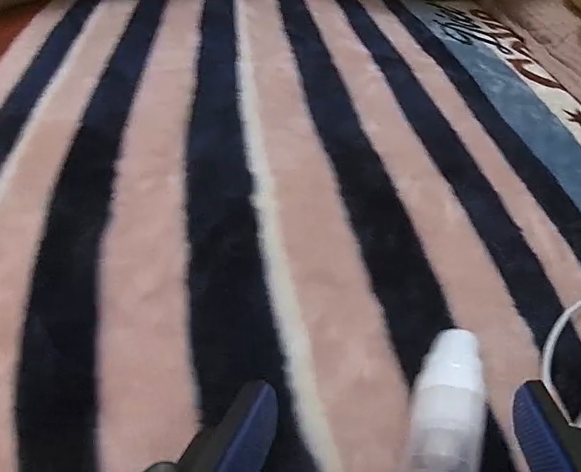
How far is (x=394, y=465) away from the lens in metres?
0.123

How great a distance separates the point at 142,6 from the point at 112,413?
367mm

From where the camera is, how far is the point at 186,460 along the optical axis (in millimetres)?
85

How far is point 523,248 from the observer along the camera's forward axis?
0.656 feet

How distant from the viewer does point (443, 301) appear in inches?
6.71

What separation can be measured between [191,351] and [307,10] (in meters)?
0.357

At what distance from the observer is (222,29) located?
33.1cm

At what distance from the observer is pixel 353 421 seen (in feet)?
0.435

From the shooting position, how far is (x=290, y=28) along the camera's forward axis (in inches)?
13.75

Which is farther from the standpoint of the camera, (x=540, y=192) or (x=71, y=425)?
(x=540, y=192)

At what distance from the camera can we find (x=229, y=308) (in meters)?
0.156

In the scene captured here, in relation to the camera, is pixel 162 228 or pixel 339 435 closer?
pixel 339 435

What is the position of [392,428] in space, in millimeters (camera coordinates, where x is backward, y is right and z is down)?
(-132, 32, 65)

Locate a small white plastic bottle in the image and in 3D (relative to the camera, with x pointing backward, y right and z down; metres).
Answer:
[444, 425], at (-0.117, 0.046, 0.058)

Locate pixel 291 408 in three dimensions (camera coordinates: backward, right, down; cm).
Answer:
(-13.4, -0.1, 5.6)

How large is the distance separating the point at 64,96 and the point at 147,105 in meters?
0.063

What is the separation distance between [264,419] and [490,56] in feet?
1.382
